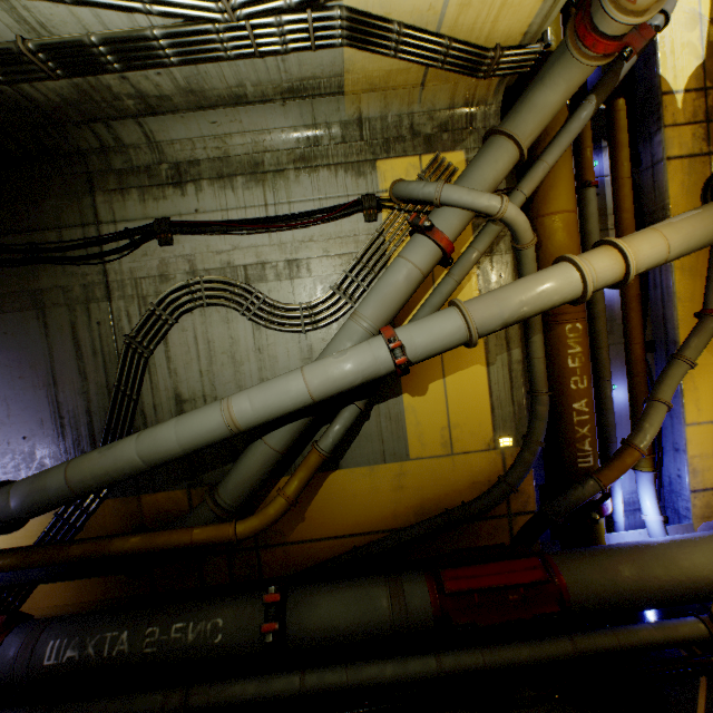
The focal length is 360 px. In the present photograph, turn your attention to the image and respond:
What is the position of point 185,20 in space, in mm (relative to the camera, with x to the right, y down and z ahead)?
(-1654, -3248, 3447)

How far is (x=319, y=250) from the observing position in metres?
5.27

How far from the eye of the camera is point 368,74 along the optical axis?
4.44 m

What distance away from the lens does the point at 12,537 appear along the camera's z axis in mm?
5395

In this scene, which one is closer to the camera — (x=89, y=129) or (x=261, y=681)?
(x=261, y=681)

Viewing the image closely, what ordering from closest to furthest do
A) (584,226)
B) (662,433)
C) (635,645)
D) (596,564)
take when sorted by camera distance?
1. (635,645)
2. (596,564)
3. (584,226)
4. (662,433)

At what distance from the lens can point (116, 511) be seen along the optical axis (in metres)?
5.41

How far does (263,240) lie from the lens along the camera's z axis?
5.25 meters

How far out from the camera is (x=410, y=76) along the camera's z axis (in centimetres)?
457

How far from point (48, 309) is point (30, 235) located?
1.08 m

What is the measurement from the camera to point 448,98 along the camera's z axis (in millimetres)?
5000

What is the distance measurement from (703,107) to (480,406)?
5.50m

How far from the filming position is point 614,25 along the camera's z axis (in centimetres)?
344

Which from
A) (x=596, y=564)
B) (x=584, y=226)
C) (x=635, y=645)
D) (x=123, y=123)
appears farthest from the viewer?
(x=584, y=226)

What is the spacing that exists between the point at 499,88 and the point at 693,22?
10.4ft

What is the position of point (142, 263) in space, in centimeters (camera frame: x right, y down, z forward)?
(-314, -136, 523)

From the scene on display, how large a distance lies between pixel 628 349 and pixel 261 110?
6.45 metres

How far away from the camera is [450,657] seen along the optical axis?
3924 millimetres

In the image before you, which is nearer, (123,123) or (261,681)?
(261,681)

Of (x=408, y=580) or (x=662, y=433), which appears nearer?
(x=408, y=580)

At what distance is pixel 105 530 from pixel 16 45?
6.00m

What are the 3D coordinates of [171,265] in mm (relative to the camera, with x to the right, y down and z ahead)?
(-2726, -1334, 5238)

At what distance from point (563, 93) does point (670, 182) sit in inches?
100.0
